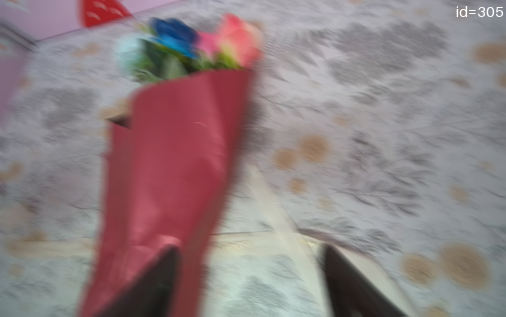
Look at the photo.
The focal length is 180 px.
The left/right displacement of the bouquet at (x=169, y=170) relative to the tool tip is 8.1 cm to the left.
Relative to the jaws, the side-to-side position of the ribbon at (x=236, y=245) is 1.6 cm to the left.
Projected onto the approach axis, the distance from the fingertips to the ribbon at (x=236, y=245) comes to 9.6 cm.
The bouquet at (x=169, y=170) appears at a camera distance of 18.4 cm.
